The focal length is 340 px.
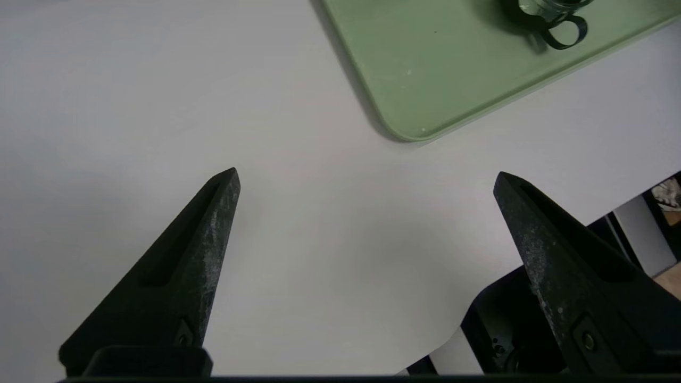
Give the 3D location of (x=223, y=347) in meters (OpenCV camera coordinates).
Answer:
(-0.091, 0.120, 0.267)

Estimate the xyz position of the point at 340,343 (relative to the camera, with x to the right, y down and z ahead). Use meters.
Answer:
(0.000, 0.123, 0.281)

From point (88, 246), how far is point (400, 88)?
0.28 meters

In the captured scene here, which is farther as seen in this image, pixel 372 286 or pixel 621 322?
pixel 372 286

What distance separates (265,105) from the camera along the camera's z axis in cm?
28.7

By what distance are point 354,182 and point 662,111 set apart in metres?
0.33

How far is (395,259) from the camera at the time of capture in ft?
0.96

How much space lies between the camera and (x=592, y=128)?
13.17 inches

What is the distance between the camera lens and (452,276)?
0.30 meters

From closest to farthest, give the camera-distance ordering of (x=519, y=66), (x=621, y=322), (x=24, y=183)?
1. (x=621, y=322)
2. (x=24, y=183)
3. (x=519, y=66)

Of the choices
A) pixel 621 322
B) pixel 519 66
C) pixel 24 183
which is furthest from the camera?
pixel 519 66

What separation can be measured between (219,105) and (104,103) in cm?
8.8

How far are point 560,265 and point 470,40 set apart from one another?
29.2cm

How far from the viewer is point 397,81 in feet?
1.00

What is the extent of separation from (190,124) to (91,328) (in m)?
0.24

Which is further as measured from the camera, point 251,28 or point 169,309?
point 251,28

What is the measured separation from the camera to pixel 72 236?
0.26 meters

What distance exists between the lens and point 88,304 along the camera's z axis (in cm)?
25.4

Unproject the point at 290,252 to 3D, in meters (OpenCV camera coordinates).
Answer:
(-0.041, 0.048, 0.280)

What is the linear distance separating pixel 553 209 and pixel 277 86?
242 mm

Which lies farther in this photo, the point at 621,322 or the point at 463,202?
the point at 463,202

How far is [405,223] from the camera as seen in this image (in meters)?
0.30

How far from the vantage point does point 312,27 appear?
0.30 m
